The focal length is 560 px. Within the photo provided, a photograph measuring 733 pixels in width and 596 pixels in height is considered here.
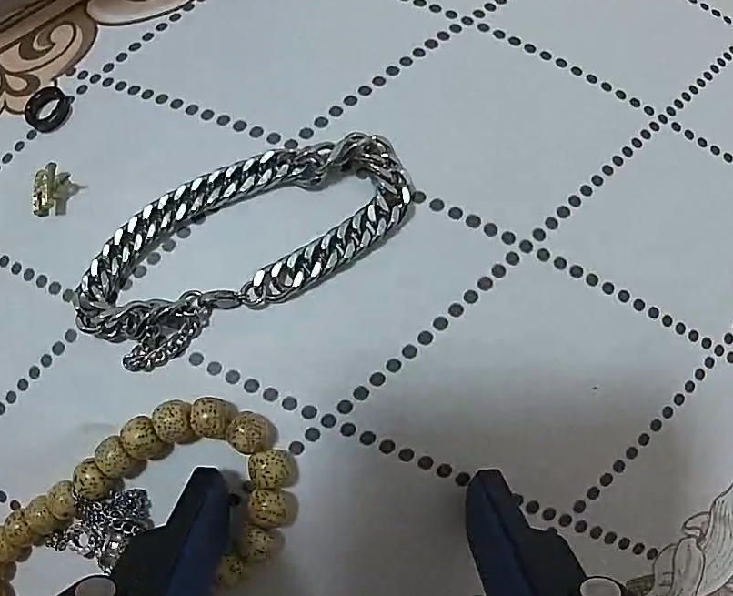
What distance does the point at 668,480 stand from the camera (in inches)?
4.90

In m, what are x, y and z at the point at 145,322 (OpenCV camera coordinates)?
(-0.052, 0.005, 0.127)

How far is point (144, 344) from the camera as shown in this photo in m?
0.13

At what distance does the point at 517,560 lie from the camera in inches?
3.21

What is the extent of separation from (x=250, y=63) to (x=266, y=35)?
1.0 centimetres

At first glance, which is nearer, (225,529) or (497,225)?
(225,529)

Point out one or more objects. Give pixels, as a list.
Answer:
- silver curb-chain bracelet (259, 257)
- tan bead bracelet (168, 430)

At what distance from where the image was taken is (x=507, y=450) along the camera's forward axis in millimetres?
125

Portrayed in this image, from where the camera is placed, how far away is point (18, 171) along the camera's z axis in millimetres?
133

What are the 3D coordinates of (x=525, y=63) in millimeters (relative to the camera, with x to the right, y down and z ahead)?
(44, -66, 142)

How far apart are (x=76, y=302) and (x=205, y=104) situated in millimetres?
60

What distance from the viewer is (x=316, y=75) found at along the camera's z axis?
139 mm

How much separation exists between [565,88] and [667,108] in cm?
3.4

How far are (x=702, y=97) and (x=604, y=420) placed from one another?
0.10 m

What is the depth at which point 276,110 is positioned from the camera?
0.14 m

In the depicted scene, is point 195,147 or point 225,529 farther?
point 195,147

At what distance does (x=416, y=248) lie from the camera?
132 millimetres
